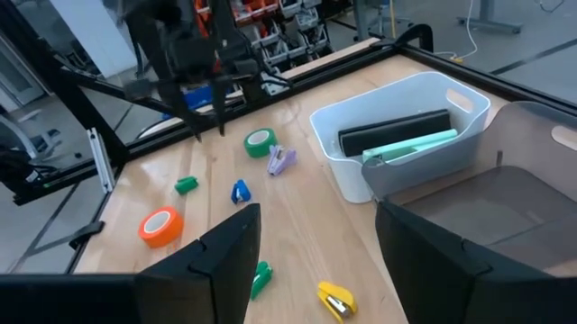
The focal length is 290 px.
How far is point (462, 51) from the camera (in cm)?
251.0
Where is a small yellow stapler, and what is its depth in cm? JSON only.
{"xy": [335, 300], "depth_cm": 27.2}
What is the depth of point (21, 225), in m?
2.522
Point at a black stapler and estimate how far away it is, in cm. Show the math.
Position in the image: (394, 131)
Opposite edges: (341, 145), (450, 121)
Size in the image = √((450 − 341)² + (145 − 121)²) = 112 px
Real size ≈ 14.6 cm
Depth = focal length × real size / size in the image = 290 × 14.6 / 112 = 37.8 cm
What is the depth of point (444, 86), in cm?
40.2
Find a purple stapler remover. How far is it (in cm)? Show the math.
Position in the image: (280, 159)
Opposite edges: (269, 159), (294, 163)
Size in the image = √((294 − 269)² + (163 − 159)²) = 25 px
Real size ≈ 4.3 cm
Depth = focal length × real size / size in the image = 290 × 4.3 / 25 = 49.9 cm
